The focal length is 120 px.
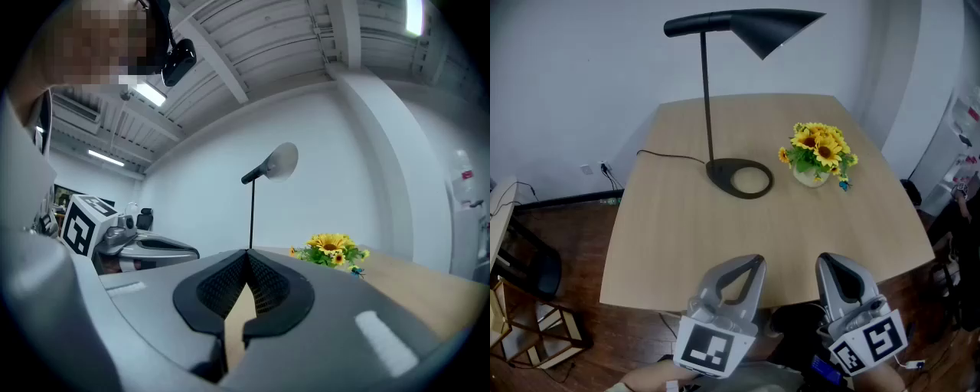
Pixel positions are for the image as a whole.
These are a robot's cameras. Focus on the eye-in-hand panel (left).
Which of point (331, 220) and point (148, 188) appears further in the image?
point (148, 188)

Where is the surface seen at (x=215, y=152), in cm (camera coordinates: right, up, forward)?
(-49.8, 65.8, 175.7)

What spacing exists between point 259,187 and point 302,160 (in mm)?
545

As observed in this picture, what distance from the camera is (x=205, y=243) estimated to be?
1437 mm

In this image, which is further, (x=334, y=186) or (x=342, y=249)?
(x=334, y=186)

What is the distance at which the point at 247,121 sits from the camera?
1.62 metres

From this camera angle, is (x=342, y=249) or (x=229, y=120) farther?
(x=229, y=120)

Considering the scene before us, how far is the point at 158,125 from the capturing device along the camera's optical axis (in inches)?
71.74

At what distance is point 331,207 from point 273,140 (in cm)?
100.4

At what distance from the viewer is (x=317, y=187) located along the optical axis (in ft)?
3.31

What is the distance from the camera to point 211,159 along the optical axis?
68.74 inches

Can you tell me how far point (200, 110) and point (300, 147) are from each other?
2047mm

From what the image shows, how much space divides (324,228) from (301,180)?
20.26 inches

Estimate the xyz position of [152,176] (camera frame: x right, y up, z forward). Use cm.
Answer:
(-276.6, 51.6, 287.1)

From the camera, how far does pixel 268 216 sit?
1.16 metres

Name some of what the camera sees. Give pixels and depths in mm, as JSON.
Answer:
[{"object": "lamp", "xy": [268, 166], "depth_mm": 403}]

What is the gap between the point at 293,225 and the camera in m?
1.03

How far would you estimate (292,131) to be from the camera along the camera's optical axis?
126.8cm
